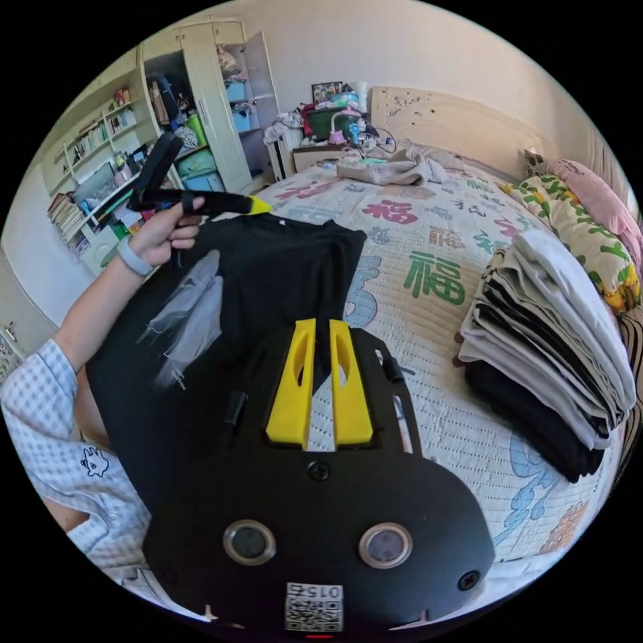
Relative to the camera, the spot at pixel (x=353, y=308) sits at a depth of 0.230 m.
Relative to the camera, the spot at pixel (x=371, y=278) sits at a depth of 0.253 m.
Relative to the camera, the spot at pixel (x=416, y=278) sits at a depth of 0.242 m.
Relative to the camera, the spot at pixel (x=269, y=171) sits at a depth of 1.947 m.
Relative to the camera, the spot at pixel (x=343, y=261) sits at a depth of 0.264 m.
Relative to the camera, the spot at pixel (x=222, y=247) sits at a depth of 0.367 m.
